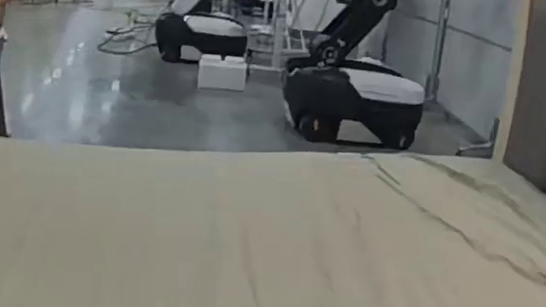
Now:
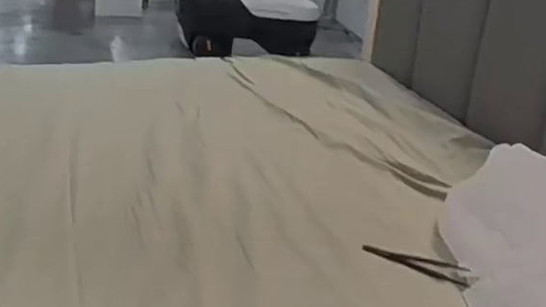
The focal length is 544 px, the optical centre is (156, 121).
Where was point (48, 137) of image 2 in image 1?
[215, 238]
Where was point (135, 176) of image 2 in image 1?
[313, 287]
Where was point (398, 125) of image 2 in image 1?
[543, 234]
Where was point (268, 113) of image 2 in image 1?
[422, 219]
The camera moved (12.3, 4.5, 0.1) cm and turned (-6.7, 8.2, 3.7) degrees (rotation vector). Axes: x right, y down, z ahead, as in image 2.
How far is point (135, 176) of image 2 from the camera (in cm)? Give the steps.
Same point in image 1: (313, 287)
Lens distortion: too large to triangulate
Depth ≈ 61.1 cm
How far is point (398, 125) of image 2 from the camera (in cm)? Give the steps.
Same point in image 1: (543, 234)
Lens distortion: too large to triangulate
Depth ≈ 75.7 cm
